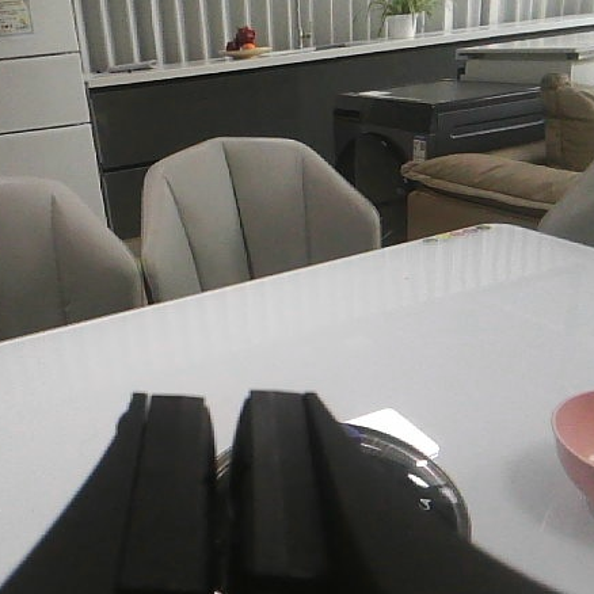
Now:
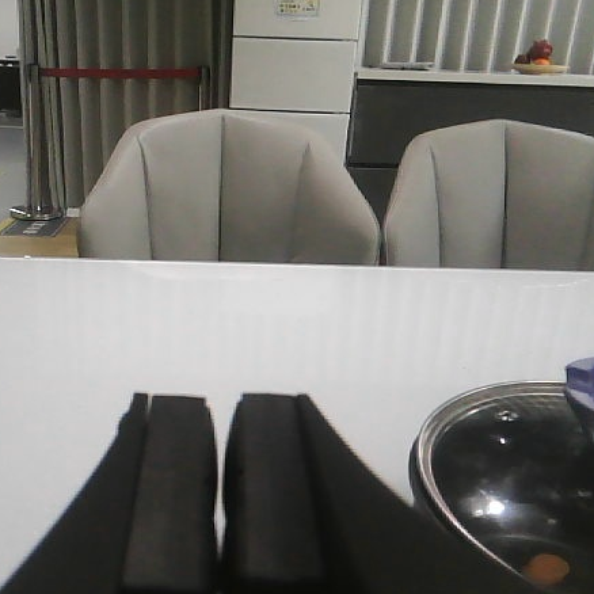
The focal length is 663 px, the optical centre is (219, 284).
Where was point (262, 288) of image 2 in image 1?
[40, 362]
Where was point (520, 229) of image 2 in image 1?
[255, 230]
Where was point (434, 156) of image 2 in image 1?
[170, 184]
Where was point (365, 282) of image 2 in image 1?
[136, 324]
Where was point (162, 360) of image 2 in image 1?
out of view
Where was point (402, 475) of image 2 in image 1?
hidden
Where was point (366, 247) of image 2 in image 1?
[131, 280]
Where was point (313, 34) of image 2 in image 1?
[34, 51]
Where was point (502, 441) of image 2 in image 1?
hidden
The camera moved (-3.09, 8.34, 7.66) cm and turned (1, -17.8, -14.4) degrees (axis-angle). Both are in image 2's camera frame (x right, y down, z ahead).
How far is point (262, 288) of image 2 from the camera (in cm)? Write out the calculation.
Match in image 1: (40, 362)
Lens distortion: small
Corrected for the turn = (40, 362) rotated by (-1, 17.8, 14.4) degrees = (233, 351)
Shift in y = 351 - 288 = 63 px
Pixels from centre = 351 - 284 = 67 px
Depth = (focal length × move down - pixels from centre × move ahead) / shift = (663 × 8.34 - 67 × 7.66) / 63 = (5529.42 - 513.22) / 63 = 5016.2 / 63 = 79.6 cm
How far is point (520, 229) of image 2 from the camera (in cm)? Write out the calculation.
Match in image 1: (255, 230)
Lens distortion: small
Corrected for the turn = (255, 230) rotated by (-1, 17.8, 14.4) degrees = (482, 277)
Shift in y = 277 - 229 = 48 px
Pixels from centre = 277 - 284 = -7 px
Depth = (focal length × move down - pixels from centre × move ahead) / shift = (663 × 8.34 - (-7) × 7.66) / 48 = (5529.42 - (-53.62)) / 48 = 5583.04 / 48 = 116.3 cm
